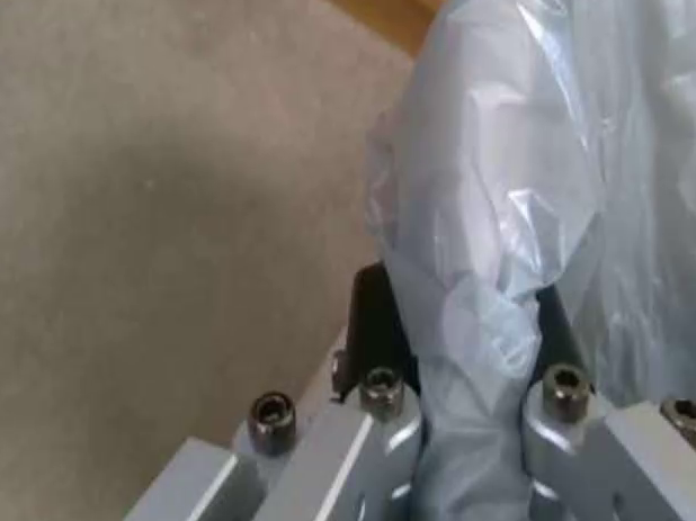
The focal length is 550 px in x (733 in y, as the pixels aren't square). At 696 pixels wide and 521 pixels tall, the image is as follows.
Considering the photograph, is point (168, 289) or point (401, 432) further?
point (168, 289)

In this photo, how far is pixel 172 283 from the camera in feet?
1.131

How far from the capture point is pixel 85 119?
1.144ft

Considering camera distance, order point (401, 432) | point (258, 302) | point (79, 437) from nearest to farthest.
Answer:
point (401, 432), point (79, 437), point (258, 302)

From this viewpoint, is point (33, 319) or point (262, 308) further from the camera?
point (262, 308)

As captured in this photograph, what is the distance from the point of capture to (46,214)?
0.327 meters

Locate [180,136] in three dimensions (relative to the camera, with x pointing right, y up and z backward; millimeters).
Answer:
(-109, 61, -370)

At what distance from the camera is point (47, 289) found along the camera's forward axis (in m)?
0.318

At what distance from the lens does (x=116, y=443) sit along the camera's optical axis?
1.017 ft

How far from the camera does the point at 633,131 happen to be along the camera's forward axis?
0.135 m

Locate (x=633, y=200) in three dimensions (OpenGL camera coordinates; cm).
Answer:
(8.0, 1.2, -14.7)

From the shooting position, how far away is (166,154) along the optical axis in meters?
0.363

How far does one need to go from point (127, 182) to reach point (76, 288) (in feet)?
0.188

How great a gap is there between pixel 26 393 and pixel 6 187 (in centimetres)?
8.9

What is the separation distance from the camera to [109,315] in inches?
12.86

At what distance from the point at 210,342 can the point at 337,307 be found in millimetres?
87

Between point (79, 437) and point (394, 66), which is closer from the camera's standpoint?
point (79, 437)

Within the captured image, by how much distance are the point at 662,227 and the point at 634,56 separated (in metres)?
0.047

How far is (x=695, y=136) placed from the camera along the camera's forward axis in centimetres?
13.3

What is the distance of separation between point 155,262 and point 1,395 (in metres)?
0.093

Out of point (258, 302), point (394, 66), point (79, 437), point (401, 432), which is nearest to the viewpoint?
point (401, 432)

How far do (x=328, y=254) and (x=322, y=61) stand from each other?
120 mm

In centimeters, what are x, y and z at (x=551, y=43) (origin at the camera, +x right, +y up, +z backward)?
(4.0, 3.2, -10.4)
